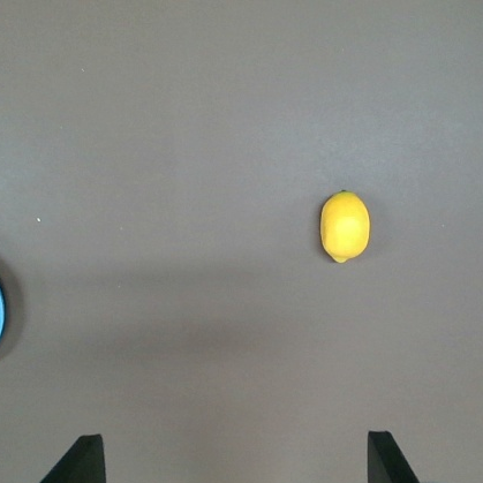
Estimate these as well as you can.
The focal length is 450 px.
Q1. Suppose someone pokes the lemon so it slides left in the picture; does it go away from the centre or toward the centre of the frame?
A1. Toward the centre

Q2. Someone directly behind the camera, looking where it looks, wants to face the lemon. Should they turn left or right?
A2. Right

